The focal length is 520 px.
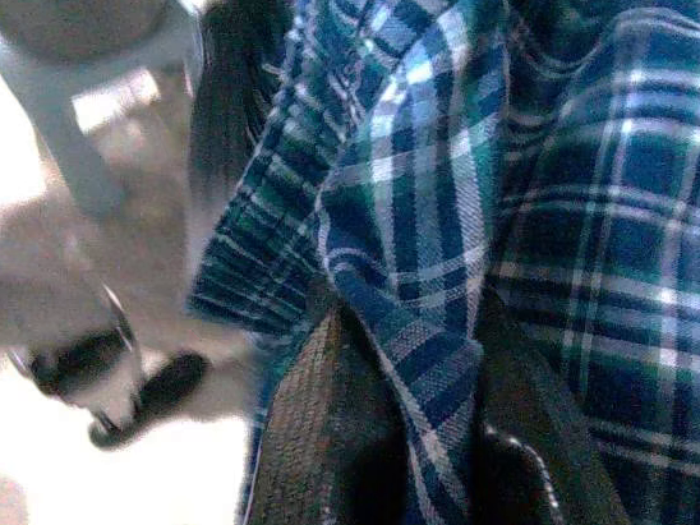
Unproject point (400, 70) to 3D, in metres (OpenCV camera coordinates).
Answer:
(0.008, -0.030, 0.080)

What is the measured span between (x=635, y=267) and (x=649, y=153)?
2.1 centimetres

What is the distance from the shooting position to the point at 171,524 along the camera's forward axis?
2.404ft

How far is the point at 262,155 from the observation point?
0.127 metres

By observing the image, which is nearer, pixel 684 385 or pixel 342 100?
pixel 684 385

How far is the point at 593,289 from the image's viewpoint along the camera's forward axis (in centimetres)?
8.8

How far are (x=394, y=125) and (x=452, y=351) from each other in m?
0.034

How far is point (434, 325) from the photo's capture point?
0.071 metres

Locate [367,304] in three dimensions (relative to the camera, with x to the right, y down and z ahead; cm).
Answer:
(0.2, 0.6, 6.8)

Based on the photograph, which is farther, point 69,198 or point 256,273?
point 69,198

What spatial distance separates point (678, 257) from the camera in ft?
0.286

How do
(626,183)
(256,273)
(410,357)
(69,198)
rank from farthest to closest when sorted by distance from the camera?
(69,198) → (256,273) → (626,183) → (410,357)

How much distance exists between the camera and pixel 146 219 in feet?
3.027

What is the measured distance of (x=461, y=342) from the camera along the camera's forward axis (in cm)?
6.5

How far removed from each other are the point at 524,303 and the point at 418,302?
3.1cm

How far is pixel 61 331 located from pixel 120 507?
0.423 m

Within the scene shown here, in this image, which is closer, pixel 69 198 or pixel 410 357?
pixel 410 357

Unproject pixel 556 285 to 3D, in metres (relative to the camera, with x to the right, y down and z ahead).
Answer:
(0.037, 0.004, 0.091)

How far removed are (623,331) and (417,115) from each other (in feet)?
0.163

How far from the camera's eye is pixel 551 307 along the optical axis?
90 millimetres

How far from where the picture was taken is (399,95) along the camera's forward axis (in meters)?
0.078

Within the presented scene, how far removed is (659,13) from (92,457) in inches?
34.19

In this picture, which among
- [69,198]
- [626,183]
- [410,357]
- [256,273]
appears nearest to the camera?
[410,357]
